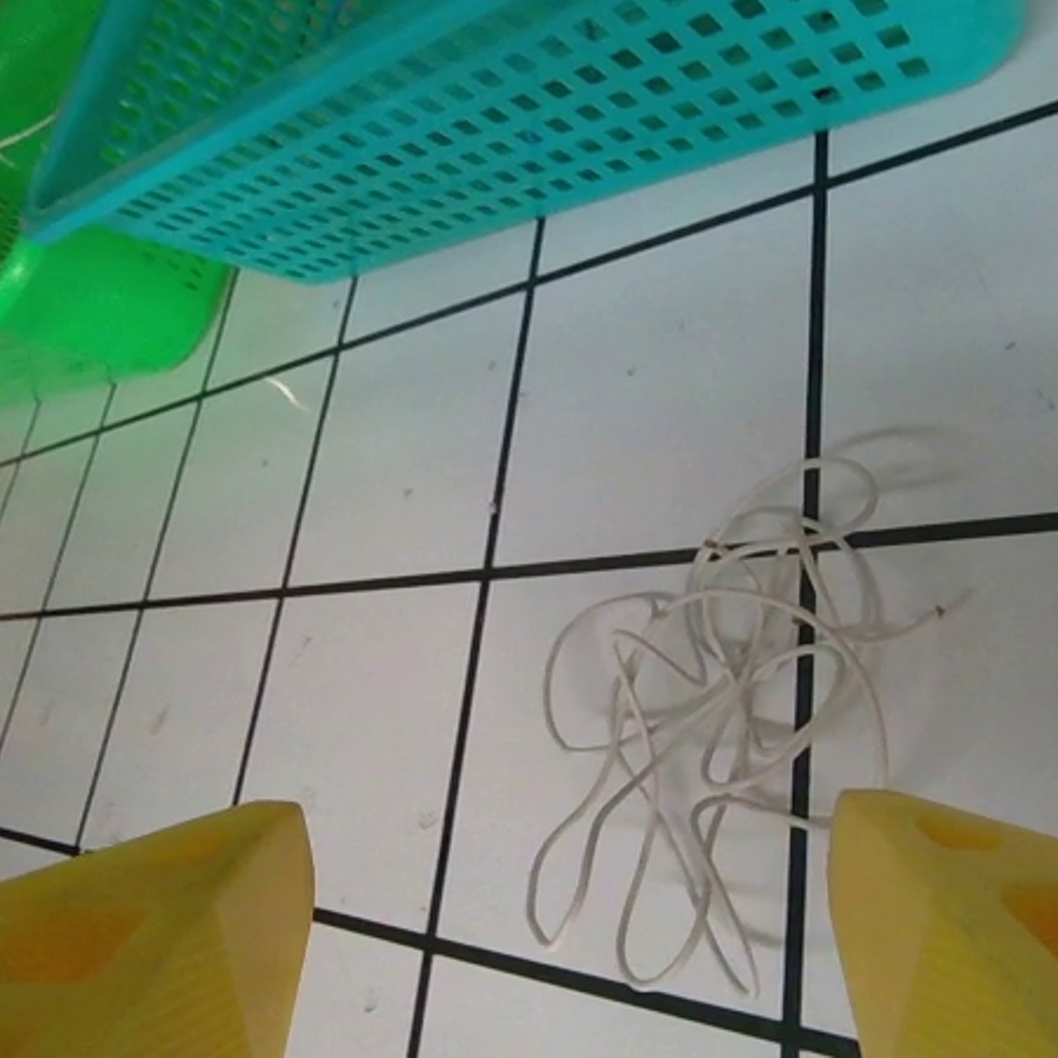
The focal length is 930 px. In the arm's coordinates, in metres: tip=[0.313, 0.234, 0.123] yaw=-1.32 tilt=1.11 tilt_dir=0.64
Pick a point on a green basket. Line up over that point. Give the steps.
Green basket: at (5, 342)
Where the gripper would land: (939, 918)
Offset right in the image: about -0.314 m
Offset up in the image: about 0.244 m
Image right, in the arm's axes = (cos(yaw), sin(yaw)) = (cos(-1.32), sin(-1.32)) = (0.248, -0.969)
Image up, in the arm's axes = (-sin(yaw), cos(yaw)) = (0.969, 0.248)
Move = offset right * image right + offset up * image up = -0.314 * (0.248, -0.969) + 0.244 * (0.969, 0.248) = (0.159, 0.365) m
Goal = tip + move = (0.313, 0.234) + (0.159, 0.365) = (0.472, 0.599) m
Length of the move = sqrt(0.159^2 + 0.365^2) = 0.398 m
Lined up before moving (within 0.02 m)? 0.398 >= 0.02, so no
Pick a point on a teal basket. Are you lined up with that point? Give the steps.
Teal basket: at (302, 104)
Where the gripper would land: (939, 918)
Offset right in the image: about -0.075 m
Offset up in the image: about 0.176 m
Image right, in the arm's axes = (cos(yaw), sin(yaw)) = (cos(-1.32), sin(-1.32)) = (0.248, -0.969)
Image up, in the arm's axes = (-sin(yaw), cos(yaw)) = (0.969, 0.248)
Move = offset right * image right + offset up * image up = -0.075 * (0.248, -0.969) + 0.176 * (0.969, 0.248) = (0.152, 0.116) m
Goal = tip + move = (0.313, 0.234) + (0.152, 0.116) = (0.465, 0.350) m
Length of the move = sqrt(0.152^2 + 0.116^2) = 0.191 m
Lined up (within 0.02 m)? 0.191 >= 0.02, so no
